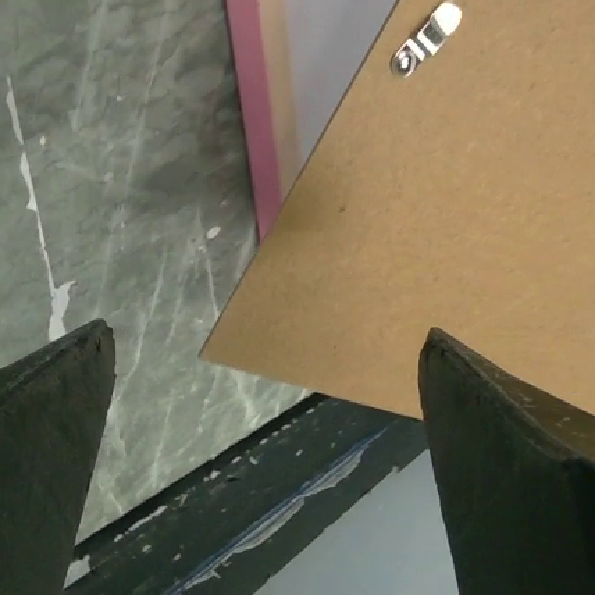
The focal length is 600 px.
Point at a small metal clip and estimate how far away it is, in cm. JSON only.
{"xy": [426, 42], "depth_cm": 16.5}
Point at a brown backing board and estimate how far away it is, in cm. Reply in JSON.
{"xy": [590, 198], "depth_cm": 20.8}
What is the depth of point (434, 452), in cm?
13.1
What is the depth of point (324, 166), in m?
0.176
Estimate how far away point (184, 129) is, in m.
0.273
